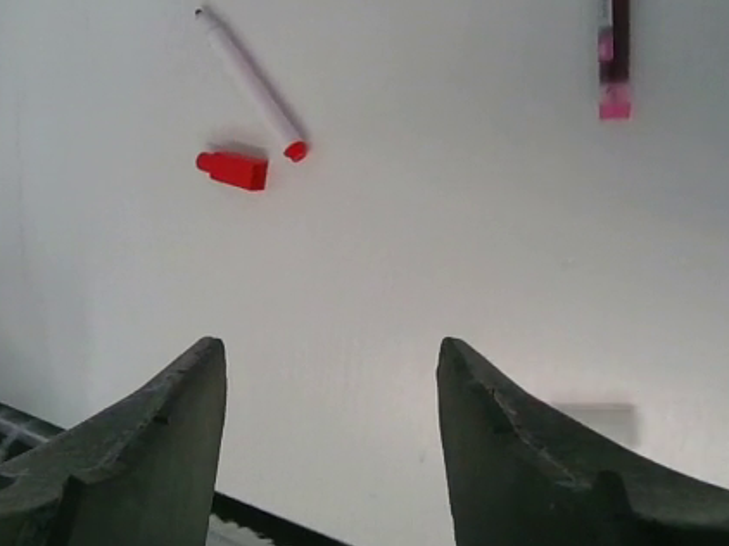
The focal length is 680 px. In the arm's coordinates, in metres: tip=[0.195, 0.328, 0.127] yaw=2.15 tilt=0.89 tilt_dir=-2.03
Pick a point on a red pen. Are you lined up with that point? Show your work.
Red pen: pixel (615, 101)
Going straight down, the gripper lands at: (498, 271)
Offset right in the image ≈ 0.038 m
Offset up in the image ≈ 0.060 m
Image right, in the arm's axes = (cos(yaw), sin(yaw)) = (cos(2.15), sin(2.15)) = (-0.547, 0.837)
Image up, in the arm's axes = (-sin(yaw), cos(yaw)) = (-0.837, -0.547)
Move = offset right * image right + offset up * image up = 0.038 * (-0.547, 0.837) + 0.060 * (-0.837, -0.547) = (-0.071, -0.001) m
Target = tip + move = (0.195, 0.328) + (-0.071, -0.001) = (0.124, 0.327) m
Distance to move = sqrt((-0.071)^2 + (-0.001)^2) = 0.071 m
Lined up (within 0.02 m)? 0.071 >= 0.02, so no
